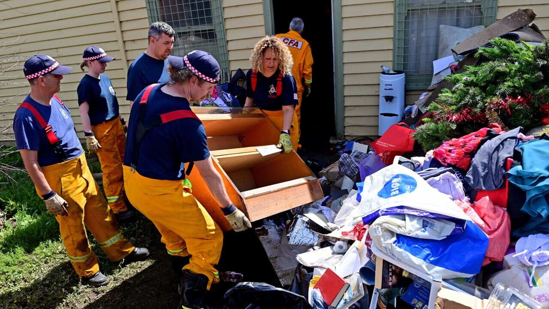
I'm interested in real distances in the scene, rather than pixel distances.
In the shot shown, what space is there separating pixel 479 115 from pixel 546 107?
1.56 ft

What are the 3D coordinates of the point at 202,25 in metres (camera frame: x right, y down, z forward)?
(-1.14, -2.04, 5.82)

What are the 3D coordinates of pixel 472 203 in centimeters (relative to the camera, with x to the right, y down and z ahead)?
(139, 35, 259)

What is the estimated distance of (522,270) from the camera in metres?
2.15

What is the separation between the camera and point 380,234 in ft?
7.26

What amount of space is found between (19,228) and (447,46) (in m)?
5.66

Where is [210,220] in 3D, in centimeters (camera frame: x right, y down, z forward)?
(-47, 48, 271)

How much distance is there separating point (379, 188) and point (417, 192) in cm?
29

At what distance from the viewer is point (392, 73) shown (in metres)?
4.87

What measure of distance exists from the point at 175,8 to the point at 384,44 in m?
3.32

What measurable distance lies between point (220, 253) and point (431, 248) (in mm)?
1467

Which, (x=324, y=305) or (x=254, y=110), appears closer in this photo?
(x=324, y=305)

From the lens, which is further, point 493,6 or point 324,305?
point 493,6

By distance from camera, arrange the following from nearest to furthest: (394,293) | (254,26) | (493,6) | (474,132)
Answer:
1. (394,293)
2. (474,132)
3. (493,6)
4. (254,26)

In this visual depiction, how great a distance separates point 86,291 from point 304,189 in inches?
84.1

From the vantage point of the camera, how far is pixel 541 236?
2.20m

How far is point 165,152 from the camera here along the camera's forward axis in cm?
241

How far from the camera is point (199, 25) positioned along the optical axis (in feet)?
19.2

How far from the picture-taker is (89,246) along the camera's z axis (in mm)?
3361

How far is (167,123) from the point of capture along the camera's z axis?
7.60 feet

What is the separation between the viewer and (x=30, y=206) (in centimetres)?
490

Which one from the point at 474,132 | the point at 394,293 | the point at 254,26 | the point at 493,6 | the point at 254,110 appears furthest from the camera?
the point at 254,26
